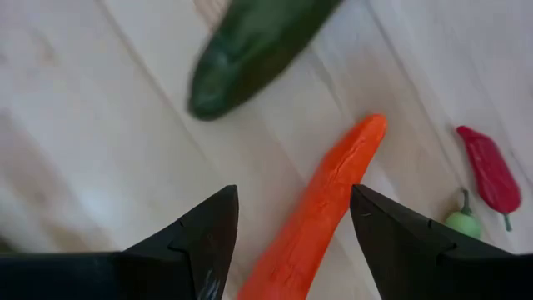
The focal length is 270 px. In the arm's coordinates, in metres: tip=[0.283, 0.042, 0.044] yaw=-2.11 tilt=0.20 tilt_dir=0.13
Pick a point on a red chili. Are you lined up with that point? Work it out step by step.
Red chili: at (498, 190)
Where the gripper would land: (299, 165)
Error right in the picture ≈ 0.105 m
Error up in the picture ≈ -0.007 m
Picture right, in the arm's axes = (cos(yaw), sin(yaw)) = (cos(-2.11), sin(-2.11)) = (-0.513, -0.858)
Picture up, in the arm's axes = (-sin(yaw), cos(yaw)) = (0.858, -0.513)
Move = error right · picture right + error up · picture up = 0.105 · (-0.513, -0.858) + (-0.007) · (0.858, -0.513) = (-0.060, -0.086) m
Goal = tip + move = (0.283, 0.042) + (-0.060, -0.086) = (0.223, -0.044) m
Length of the move = √((-0.060)² + (-0.086)²) = 0.105 m
Lined up (within 0.02 m)? 0.105 ≥ 0.02, so no
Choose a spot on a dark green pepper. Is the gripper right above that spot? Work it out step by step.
Dark green pepper: at (267, 29)
Where the gripper would land: (299, 165)
Error right in the picture ≈ -0.015 m
Error up in the picture ≈ 0.068 m
Picture right, in the arm's axes = (cos(yaw), sin(yaw)) = (cos(-2.11), sin(-2.11)) = (-0.513, -0.858)
Picture up, in the arm's axes = (-sin(yaw), cos(yaw)) = (0.858, -0.513)
Move = error right · picture right + error up · picture up = -0.015 · (-0.513, -0.858) + 0.068 · (0.858, -0.513) = (0.066, -0.022) m
Goal = tip + move = (0.283, 0.042) + (0.066, -0.022) = (0.349, 0.020) m
Length of the move = √(0.066² + (-0.022)²) = 0.070 m
Lined up (within 0.02 m)? 0.070 ≥ 0.02, so no
